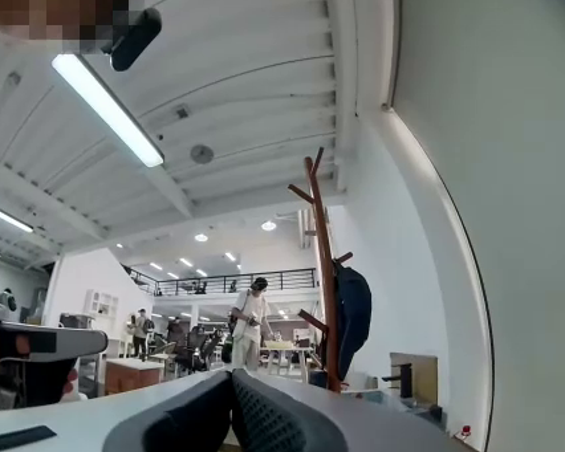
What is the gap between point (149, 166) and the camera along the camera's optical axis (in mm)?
1699

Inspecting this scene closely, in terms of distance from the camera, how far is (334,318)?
1.578 ft

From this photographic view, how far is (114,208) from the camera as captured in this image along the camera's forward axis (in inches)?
101.81

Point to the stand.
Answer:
(330,306)

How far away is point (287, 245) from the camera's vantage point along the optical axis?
4636 millimetres

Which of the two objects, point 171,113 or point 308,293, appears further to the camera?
point 308,293

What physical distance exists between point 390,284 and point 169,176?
2.56 metres

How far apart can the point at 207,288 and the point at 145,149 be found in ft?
10.60

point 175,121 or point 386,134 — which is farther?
point 175,121

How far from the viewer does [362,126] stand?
1.70 meters

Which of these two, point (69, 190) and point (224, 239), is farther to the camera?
point (224, 239)

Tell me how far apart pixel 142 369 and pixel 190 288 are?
2451 mm

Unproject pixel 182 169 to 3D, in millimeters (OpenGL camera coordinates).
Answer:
(-1168, 738, -2253)

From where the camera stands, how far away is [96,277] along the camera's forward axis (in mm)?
3208

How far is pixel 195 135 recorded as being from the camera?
1931 mm

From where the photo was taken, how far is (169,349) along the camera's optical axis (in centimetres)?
295.4

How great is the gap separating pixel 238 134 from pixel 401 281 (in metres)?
1.92

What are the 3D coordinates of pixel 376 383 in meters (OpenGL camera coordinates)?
(0.919, -1.318, -1.440)
